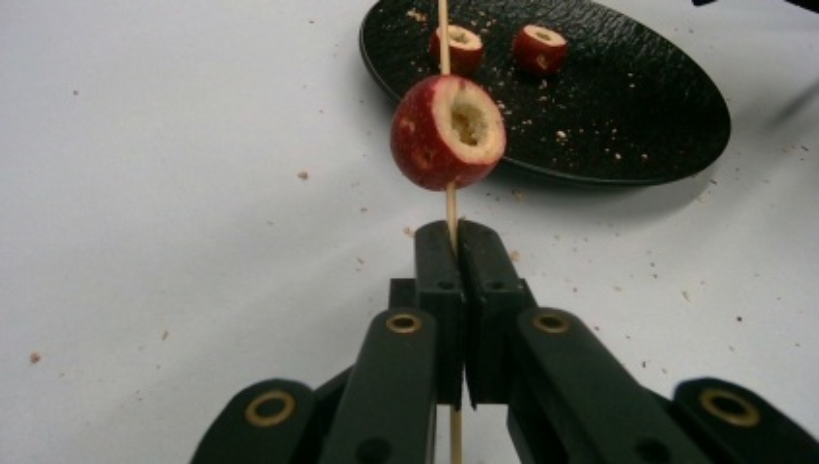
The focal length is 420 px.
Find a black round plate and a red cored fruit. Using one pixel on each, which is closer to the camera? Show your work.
Black round plate: pixel (621, 122), depth ~ 22.7 cm
Red cored fruit: pixel (447, 136), depth ~ 8.6 cm
Depths: 8.6 < 22.7
Closer: red cored fruit
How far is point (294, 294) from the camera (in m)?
0.148
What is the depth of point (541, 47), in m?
0.235
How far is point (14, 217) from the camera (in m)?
0.153
